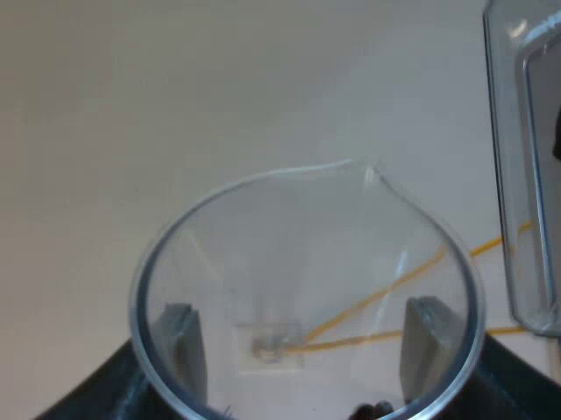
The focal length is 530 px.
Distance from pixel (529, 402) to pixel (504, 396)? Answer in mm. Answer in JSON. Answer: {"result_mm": 3}
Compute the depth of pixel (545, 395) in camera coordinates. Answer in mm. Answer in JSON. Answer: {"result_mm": 76}
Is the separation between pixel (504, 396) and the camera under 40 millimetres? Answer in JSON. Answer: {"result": false}
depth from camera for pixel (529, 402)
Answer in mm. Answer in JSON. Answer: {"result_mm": 74}
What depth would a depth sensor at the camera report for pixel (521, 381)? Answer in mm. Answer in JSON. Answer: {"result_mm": 80}
